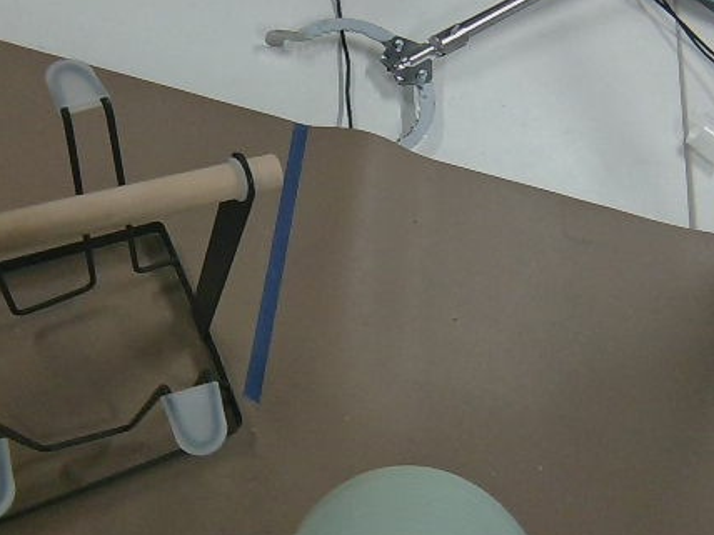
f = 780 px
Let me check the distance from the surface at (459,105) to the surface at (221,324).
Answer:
Around 369 mm.
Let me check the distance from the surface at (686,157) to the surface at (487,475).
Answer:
Around 469 mm.
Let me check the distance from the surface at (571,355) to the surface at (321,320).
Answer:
Around 173 mm.
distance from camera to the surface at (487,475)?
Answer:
Around 467 mm.
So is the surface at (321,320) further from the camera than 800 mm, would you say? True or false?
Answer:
False.
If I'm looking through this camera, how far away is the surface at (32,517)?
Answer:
Around 384 mm.
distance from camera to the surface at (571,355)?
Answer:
Around 519 mm.
